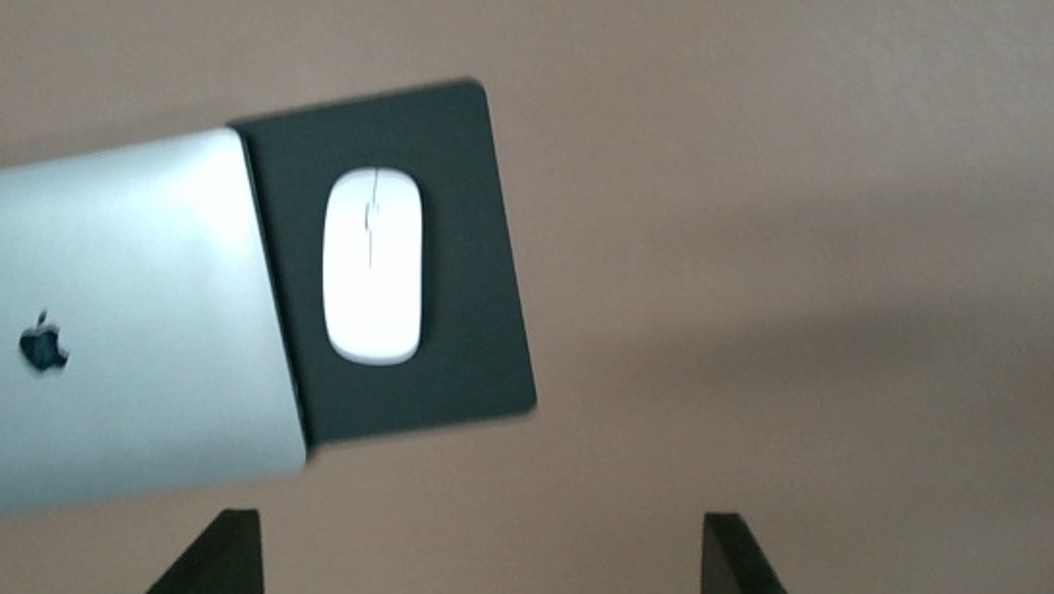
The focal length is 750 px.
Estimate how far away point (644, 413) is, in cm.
46.2
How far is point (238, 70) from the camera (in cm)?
44.6
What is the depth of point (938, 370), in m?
0.452
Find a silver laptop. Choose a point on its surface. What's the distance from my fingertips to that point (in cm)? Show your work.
Where the fingertips would meet: pixel (481, 551), depth: about 16.4 cm
Silver laptop: pixel (93, 355), depth: about 45.9 cm
Forward = object depth - fingertip depth = 45.9 - 16.4 = 29.5 cm
Right of the fingertips: about -25.8 cm
Down from the fingertips: about -0.8 cm
Straight-line distance = sqrt(forward^2 + right^2 + down^2) = sqrt(29.5^2 + (-25.8)^2 + (-0.8)^2) = 39.2 cm
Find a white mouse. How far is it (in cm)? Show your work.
Position in the image: (374, 215)
Edge pixels: (373, 169), (373, 364)
Span in the image = 364 - 169 = 195 px
Actual span: about 11.7 cm
Distance from the camera = focal length * actual span / span in the image = 750 * 11.7 / 195 = 45.0 cm
